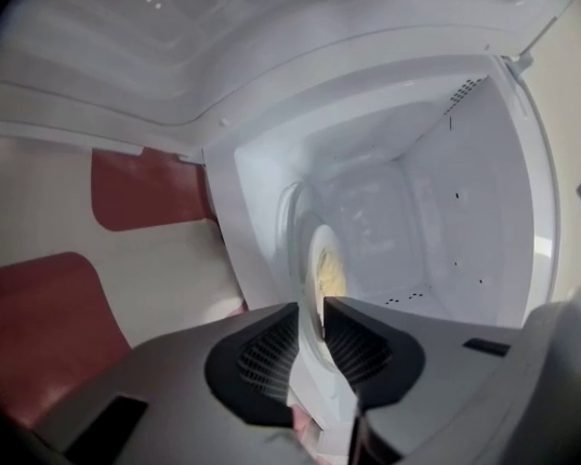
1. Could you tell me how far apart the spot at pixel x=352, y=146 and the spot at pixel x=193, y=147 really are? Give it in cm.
The distance is about 19.0 cm.
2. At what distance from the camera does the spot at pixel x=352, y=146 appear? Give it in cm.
Somewhere near 19.4 cm.
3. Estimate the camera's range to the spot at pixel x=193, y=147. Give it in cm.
Its depth is about 9.3 cm.
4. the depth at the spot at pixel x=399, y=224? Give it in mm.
Depth: 271 mm.
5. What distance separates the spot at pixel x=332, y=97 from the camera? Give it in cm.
It's about 6.8 cm away.
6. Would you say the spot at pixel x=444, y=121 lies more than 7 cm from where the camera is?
Yes.
